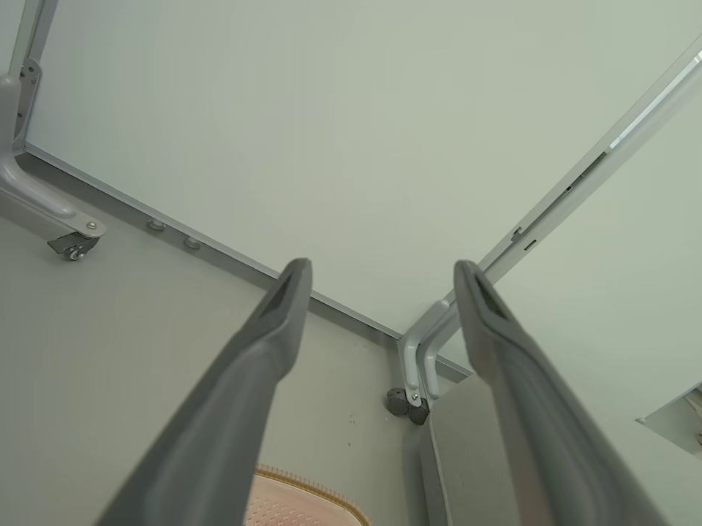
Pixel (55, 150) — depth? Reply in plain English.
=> 70.4 cm from the camera.
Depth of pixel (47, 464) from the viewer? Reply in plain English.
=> Depth: 45.5 cm.
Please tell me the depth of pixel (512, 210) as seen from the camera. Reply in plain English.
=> 78.8 cm.
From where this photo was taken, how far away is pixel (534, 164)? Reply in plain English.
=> 73.1 cm from the camera.
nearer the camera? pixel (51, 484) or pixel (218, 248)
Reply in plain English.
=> Pixel (51, 484), it seems.
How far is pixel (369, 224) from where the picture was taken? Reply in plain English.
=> 80.3 cm or so.
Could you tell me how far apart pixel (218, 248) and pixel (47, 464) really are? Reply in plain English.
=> Straight line: 47.9 cm.
